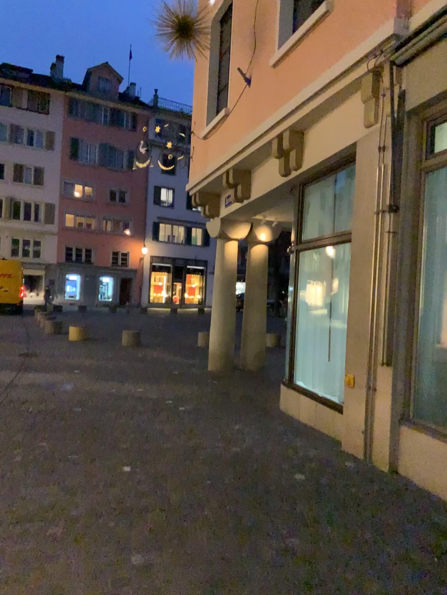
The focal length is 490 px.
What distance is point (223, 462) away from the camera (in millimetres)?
3988

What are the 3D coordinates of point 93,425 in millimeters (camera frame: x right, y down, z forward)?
(-1298, 1349, 4957)

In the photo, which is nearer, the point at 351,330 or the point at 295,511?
the point at 295,511

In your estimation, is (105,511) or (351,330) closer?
(105,511)

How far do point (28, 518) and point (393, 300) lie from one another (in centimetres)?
305

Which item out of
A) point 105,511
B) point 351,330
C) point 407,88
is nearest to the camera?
point 105,511

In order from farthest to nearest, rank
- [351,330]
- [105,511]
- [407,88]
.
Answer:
1. [351,330]
2. [407,88]
3. [105,511]

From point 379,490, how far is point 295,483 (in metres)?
0.58

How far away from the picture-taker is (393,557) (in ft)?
8.47

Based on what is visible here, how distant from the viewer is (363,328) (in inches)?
167

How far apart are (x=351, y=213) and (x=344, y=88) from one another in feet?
3.86

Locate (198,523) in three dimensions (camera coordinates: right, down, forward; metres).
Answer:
(-0.15, 1.36, 2.90)

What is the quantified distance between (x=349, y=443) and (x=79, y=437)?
2439 mm

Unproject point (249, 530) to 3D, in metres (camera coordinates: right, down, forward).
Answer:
(0.15, 1.37, 2.83)

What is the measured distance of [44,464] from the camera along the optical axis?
3.83m

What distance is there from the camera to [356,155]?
14.6ft

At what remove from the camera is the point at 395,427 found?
3.98m

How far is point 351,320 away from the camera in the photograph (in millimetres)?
4332

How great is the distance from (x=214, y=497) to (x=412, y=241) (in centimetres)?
246

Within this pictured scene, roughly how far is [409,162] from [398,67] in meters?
0.74

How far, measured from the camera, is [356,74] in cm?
436

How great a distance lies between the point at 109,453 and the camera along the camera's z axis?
4.13m
